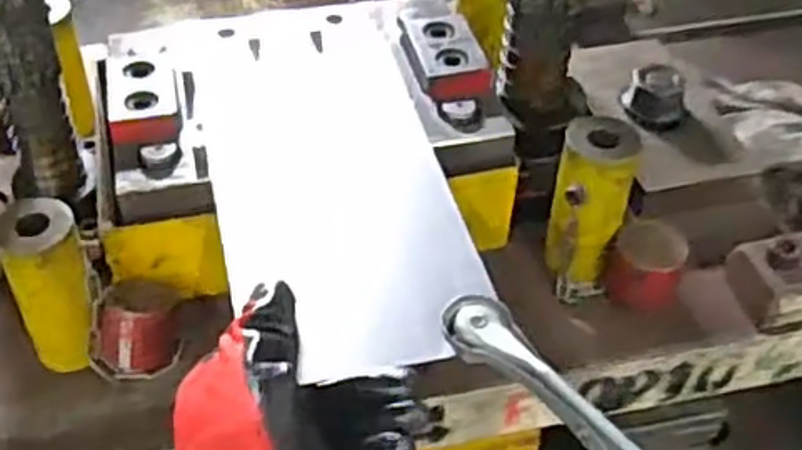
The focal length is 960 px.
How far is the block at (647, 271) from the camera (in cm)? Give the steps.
Endpoints: (647, 218), (647, 311)
Actual span ≈ 5.2 cm
Span in the image = 311 − 218 = 93 px
Depth = focal length × actual span / span in the image = 960 × 5.2 / 93 = 53.7 cm
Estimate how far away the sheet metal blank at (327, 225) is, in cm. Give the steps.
Endpoints: (264, 41), (405, 370)
Actual span ≈ 19.0 cm
Span in the image = √((405 − 264)² + (370 − 41)²) = 358 px
Depth = focal length × actual span / span in the image = 960 × 19.0 / 358 = 50.9 cm
